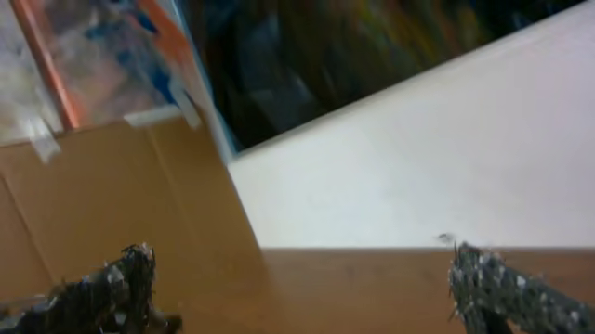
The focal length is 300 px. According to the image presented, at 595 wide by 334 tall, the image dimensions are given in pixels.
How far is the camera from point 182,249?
1.011m

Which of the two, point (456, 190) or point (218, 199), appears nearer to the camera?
point (456, 190)

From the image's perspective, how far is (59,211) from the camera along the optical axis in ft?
2.724

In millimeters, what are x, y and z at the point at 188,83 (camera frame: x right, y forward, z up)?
(-406, 1146, 312)

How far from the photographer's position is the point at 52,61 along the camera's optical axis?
35.96 inches

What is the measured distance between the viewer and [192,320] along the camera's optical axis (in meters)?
0.776

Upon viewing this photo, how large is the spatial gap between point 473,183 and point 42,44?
1.226 metres

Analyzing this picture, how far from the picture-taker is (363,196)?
30.43 inches

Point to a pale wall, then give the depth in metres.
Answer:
(419, 167), 0.649 metres

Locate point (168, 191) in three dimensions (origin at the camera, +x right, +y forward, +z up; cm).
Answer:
(-42.7, 101.9, -8.8)

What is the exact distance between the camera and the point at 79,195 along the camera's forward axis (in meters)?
0.865

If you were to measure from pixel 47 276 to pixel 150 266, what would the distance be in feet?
3.127

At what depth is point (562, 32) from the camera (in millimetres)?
447

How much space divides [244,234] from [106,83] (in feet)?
2.320

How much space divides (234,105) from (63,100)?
53.3 cm

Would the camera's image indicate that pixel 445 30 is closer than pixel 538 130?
No

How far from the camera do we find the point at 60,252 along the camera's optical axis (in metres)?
0.813
